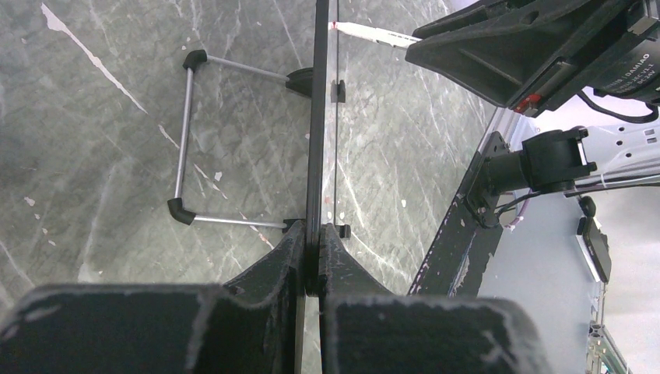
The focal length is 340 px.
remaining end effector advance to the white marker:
6.1 in
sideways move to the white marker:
right: 1.7 in
